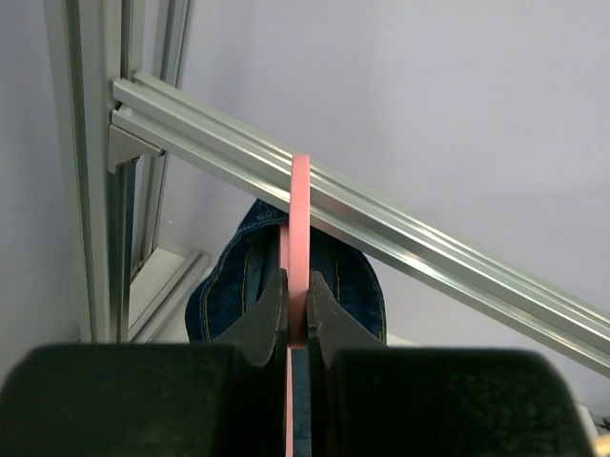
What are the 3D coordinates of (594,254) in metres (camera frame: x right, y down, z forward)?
(0.487, 0.038, 0.622)

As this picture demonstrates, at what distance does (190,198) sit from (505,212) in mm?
552

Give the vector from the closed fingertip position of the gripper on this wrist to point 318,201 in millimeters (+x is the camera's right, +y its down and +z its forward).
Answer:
(10, -39, 92)

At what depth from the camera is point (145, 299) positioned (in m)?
0.690

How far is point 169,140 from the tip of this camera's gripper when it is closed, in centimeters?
14.9

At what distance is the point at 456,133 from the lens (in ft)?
1.727

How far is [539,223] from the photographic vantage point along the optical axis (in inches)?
23.55

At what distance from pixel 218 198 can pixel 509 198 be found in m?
0.494

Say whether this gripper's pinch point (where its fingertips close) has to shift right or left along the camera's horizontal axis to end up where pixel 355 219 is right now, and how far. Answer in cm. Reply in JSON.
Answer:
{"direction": "right", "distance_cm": 3.4}

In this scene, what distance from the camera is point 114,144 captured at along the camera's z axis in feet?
0.827

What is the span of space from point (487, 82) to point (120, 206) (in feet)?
1.502

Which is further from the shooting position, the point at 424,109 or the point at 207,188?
the point at 207,188

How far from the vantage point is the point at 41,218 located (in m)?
0.341

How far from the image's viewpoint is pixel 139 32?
0.234 meters

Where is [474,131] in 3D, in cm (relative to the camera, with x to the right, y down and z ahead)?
(23.6, -14.1, 52.0)

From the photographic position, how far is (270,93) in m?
0.538

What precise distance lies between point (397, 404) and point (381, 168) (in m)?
0.569

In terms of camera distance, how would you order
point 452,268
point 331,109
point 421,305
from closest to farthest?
point 452,268 → point 331,109 → point 421,305

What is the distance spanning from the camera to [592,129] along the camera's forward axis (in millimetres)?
492

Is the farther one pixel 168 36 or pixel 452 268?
pixel 168 36

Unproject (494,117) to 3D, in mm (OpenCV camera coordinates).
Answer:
(256, -156, 503)

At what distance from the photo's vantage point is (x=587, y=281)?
0.663 metres

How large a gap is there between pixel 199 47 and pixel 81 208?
32.1 cm

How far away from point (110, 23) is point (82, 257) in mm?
216

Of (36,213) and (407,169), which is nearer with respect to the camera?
(36,213)

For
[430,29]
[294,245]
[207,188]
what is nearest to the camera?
[294,245]

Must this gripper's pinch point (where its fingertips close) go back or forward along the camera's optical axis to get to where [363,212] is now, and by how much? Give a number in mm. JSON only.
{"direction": "forward", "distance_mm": 86}
